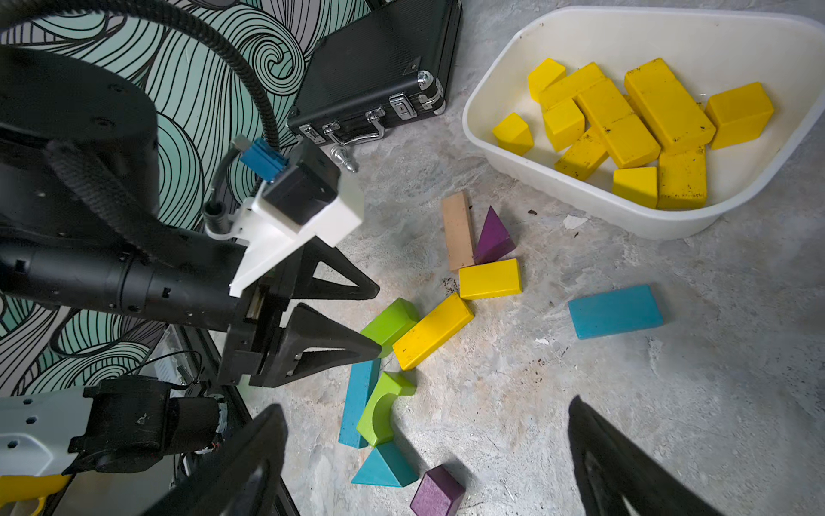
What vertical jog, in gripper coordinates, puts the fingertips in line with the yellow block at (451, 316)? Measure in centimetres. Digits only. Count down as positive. +9.6
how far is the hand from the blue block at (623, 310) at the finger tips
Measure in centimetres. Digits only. 21.0
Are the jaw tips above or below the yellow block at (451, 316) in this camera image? below
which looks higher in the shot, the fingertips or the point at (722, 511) the fingertips
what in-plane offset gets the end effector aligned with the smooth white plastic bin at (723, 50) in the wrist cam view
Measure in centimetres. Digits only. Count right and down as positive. (+24.2, -12.1)
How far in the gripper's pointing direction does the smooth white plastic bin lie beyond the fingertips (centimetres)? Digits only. 21.5
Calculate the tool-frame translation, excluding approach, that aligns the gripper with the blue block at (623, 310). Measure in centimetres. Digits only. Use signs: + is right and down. (+16.0, +5.2)
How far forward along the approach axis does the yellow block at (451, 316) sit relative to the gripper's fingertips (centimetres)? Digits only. 17.6
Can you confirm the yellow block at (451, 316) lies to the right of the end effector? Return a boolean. true
